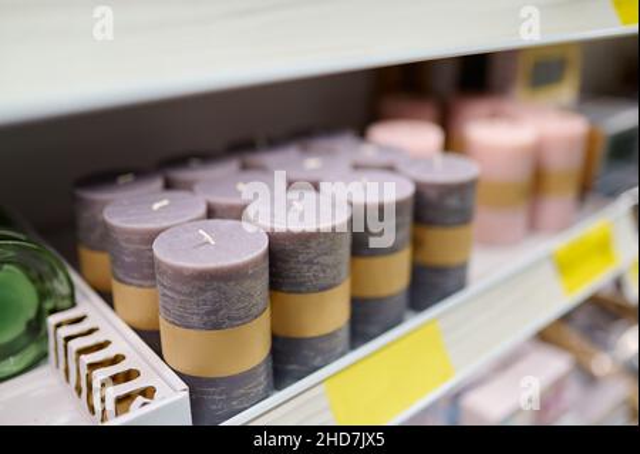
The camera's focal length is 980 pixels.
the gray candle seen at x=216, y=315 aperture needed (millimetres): 64
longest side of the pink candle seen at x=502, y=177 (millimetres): 107
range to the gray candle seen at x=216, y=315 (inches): 22.6
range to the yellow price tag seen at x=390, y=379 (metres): 0.673
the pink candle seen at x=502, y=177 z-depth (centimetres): 83.9
